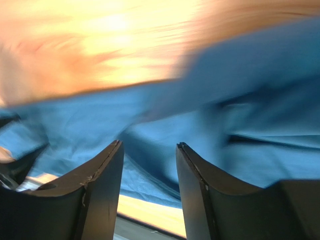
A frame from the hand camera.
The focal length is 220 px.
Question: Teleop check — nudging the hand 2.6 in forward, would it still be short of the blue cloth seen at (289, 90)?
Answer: No

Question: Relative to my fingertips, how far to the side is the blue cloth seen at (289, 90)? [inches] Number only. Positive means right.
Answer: 4.1

